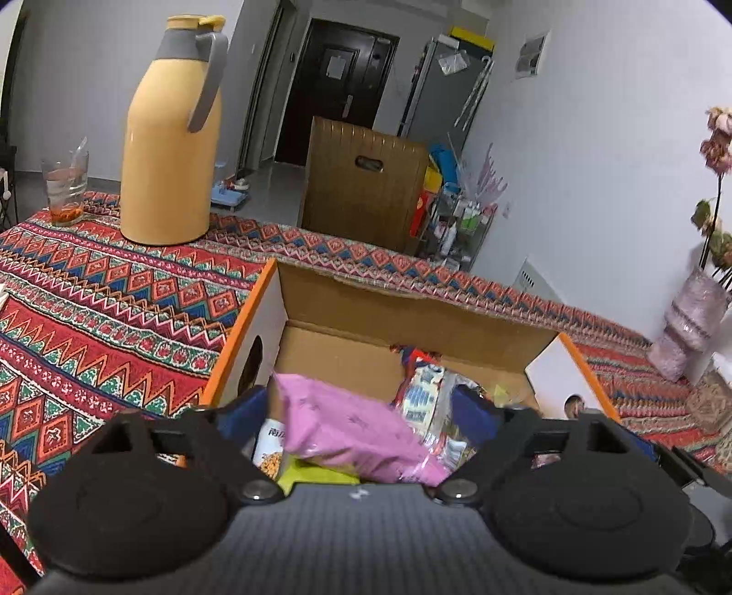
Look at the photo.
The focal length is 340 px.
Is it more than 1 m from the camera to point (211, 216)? No
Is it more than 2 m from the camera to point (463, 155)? Yes
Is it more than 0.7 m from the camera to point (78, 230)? No
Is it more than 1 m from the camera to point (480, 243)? Yes
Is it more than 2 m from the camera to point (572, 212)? No
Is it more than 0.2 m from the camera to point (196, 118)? Yes
